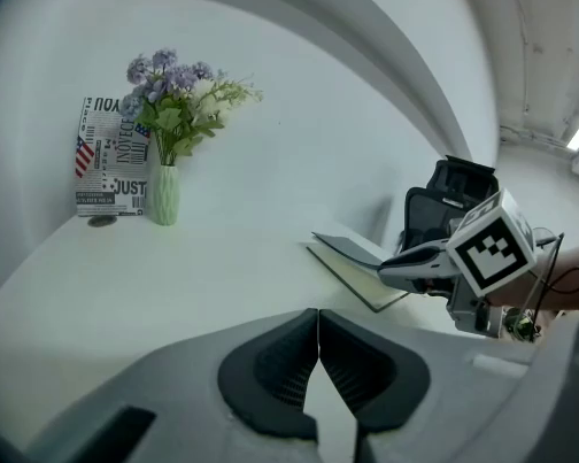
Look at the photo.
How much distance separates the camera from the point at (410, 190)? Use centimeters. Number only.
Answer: 74.5
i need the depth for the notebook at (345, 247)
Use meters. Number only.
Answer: 0.421
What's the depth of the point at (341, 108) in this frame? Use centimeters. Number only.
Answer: 50.5
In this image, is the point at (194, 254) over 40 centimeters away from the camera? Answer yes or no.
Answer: No
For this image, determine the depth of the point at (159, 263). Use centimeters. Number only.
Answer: 24.7
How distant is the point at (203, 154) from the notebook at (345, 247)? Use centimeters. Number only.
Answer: 43.2
